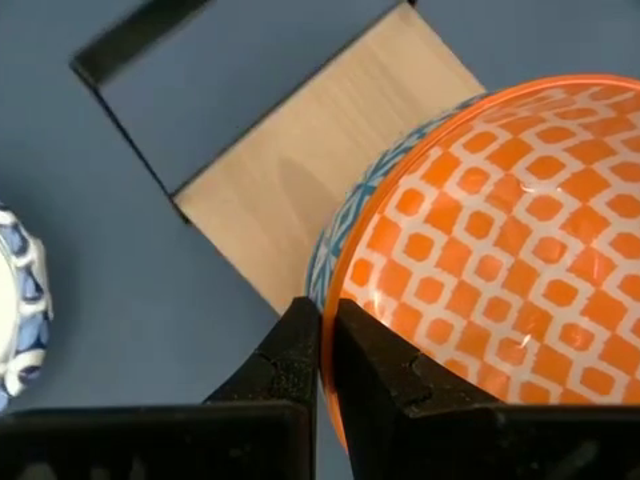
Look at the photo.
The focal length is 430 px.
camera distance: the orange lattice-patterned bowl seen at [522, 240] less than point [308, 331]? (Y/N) N
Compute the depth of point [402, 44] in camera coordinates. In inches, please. 11.0
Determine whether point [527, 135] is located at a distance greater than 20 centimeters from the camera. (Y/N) N
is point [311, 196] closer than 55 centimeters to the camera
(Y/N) Y
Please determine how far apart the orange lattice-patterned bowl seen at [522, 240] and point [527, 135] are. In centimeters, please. 3.8
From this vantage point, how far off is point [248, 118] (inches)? 11.7
